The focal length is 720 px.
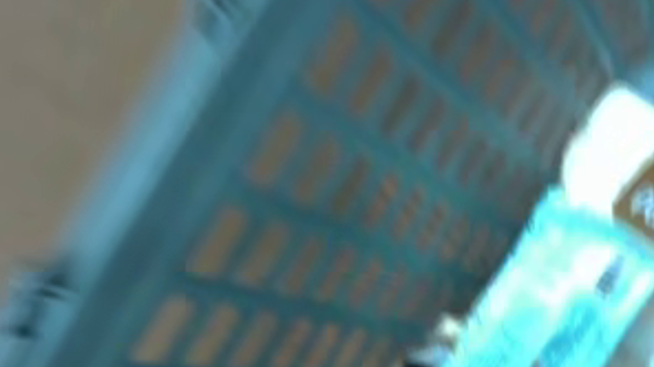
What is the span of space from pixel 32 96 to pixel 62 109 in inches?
0.56

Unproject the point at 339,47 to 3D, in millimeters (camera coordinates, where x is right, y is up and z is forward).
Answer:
(5, 43, 239)

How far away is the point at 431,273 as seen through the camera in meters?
0.348

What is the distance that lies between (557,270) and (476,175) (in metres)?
0.064

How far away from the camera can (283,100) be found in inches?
9.26

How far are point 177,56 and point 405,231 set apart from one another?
0.137 meters

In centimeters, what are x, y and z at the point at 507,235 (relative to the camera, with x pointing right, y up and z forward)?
(9.8, -2.8, 38.0)

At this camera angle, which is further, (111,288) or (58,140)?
(58,140)

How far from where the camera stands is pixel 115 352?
0.242 m

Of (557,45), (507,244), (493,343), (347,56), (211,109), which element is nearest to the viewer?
(211,109)

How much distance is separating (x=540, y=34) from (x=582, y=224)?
0.323 ft

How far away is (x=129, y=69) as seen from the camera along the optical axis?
0.363 m

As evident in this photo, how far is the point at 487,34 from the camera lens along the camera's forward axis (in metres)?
0.284

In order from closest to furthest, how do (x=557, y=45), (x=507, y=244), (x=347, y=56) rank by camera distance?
(x=347, y=56)
(x=557, y=45)
(x=507, y=244)

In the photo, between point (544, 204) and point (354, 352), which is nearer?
point (354, 352)

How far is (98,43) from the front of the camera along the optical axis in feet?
1.147

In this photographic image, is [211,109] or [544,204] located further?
[544,204]

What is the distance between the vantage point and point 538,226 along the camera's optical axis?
356mm

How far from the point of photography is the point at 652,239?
324 mm

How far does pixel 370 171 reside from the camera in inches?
11.03

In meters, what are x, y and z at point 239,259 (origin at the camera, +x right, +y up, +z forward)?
(-0.029, -0.027, 0.258)

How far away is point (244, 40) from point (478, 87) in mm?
119

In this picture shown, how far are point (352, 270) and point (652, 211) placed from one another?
0.502 ft
